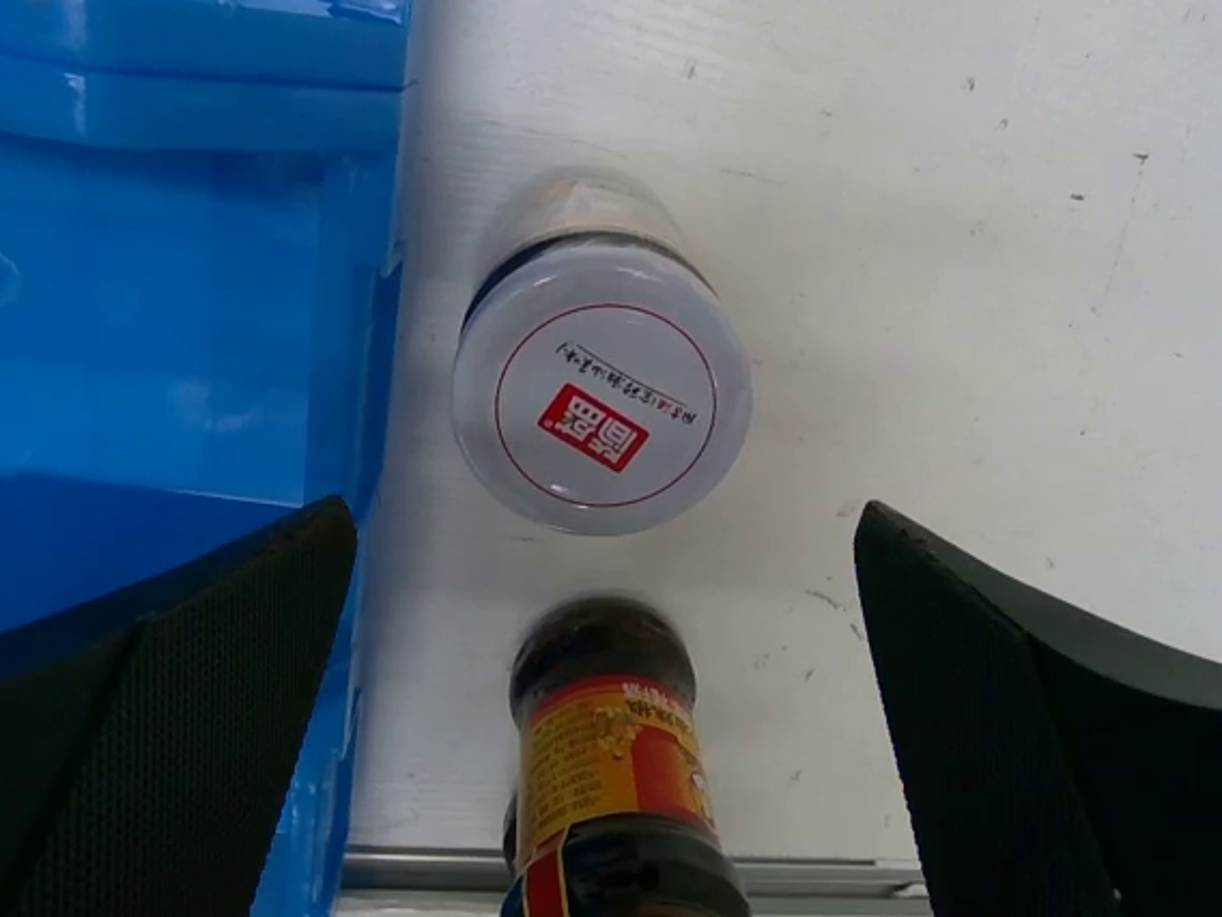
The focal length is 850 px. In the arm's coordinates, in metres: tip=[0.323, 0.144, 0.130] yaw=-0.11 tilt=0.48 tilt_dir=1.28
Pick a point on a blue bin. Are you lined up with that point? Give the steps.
Blue bin: at (179, 67)
Where the gripper would land: (595, 458)
Gap right in the image ≈ -0.063 m
Gap up in the image ≈ 0.073 m
Image right, in the arm's axes = (cos(yaw), sin(yaw)) = (cos(-0.11), sin(-0.11)) = (0.994, -0.110)
Image up, in the arm's axes = (-sin(yaw), cos(yaw)) = (0.110, 0.994)
Move = gap right · image right + gap up · image up = -0.063 · (0.994, -0.110) + 0.073 · (0.110, 0.994) = (-0.055, 0.079) m
Goal = tip + move = (0.323, 0.144) + (-0.055, 0.079) = (0.268, 0.223) m
Length of the move = √((-0.055)² + 0.079²) = 0.096 m
Lined up (within 0.02 m)? 0.096 ≥ 0.02, so no
